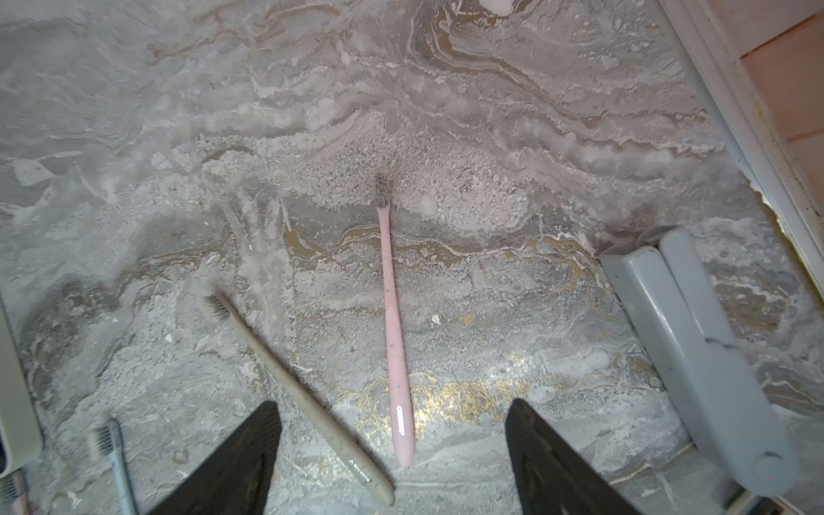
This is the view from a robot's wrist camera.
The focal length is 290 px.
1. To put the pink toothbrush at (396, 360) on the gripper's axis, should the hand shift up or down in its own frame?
down
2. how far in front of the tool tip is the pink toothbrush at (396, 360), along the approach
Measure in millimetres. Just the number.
83
